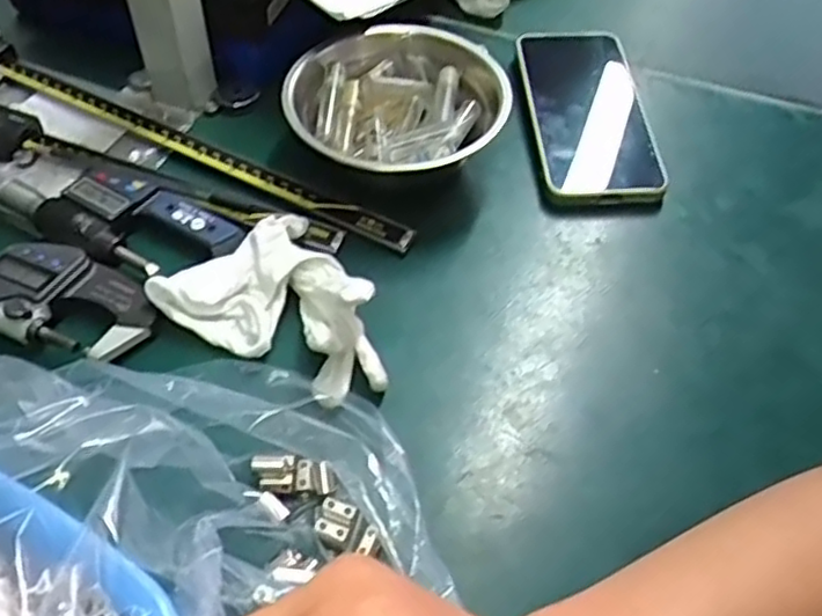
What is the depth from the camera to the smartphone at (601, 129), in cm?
47.9
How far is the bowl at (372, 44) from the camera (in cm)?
45.3
